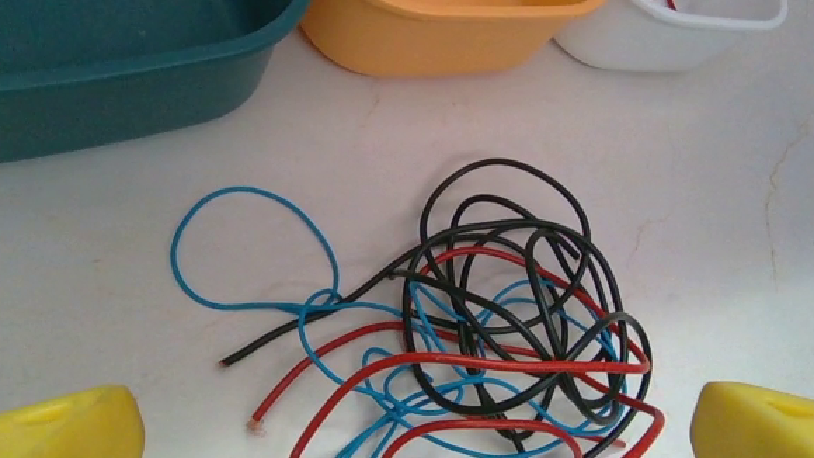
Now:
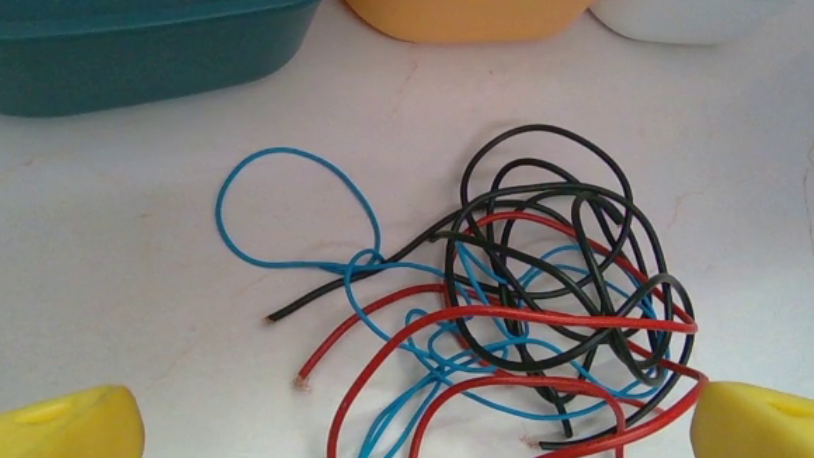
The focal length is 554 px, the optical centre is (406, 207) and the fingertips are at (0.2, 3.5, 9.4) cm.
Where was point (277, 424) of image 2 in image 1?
out of view
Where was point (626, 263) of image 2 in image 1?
[585, 296]
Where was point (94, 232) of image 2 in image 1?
[45, 278]
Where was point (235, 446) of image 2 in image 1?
out of view
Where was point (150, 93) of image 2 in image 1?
[104, 136]
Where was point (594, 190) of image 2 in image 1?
[551, 227]
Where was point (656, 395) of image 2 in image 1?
[613, 430]
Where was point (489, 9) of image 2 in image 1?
[449, 46]
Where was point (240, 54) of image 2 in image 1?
[194, 98]
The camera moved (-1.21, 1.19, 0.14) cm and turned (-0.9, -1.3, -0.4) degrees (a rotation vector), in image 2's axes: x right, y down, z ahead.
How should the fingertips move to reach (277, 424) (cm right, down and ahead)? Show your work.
Same point in image 1: out of view, so can't triangulate
Depth by eye ≈ 18.9 cm
Right of the camera = (x - centre x) * depth / focal length = (277 - 406) * 18.9 / 554 = -4.4 cm
Down from the camera = (y - centre y) * depth / focal length = (424 - 207) * 18.9 / 554 = 7.4 cm
Offset = (right, down, depth) - fingertips = (-4.4, 7.4, 18.9) - (0.2, 3.5, 9.4) = (-4.6, 3.9, 9.5) cm
Between the fingers? no
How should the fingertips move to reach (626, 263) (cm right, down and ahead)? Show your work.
Same point in image 1: (585, 296)
Lens distortion: small
Corrected for the turn = (585, 296) rotated by (0.9, 1.3, 0.4) degrees = (598, 289)
Shift in x = 598 - 626 = -28 px
Pixels from centre = 598 - 406 = 192 px
Depth = (focal length * move right - pixels from centre * move ahead) / shift = (554 * (-1.21) - 192 * 0.14) / (-28) = (-670.34 - 26.88) / (-28) = -697.22 / (-28) = 24.9 cm
Right of the camera = (x - centre x) * depth / focal length = (626 - 406) * 24.9 / 554 = 9.9 cm
Down from the camera = (y - centre y) * depth / focal length = (263 - 207) * 24.9 / 554 = 2.5 cm
Offset = (right, down, depth) - fingertips = (9.9, 2.5, 24.9) - (0.2, 3.5, 9.4) = (9.7, -1.0, 15.5) cm
Between the fingers? no
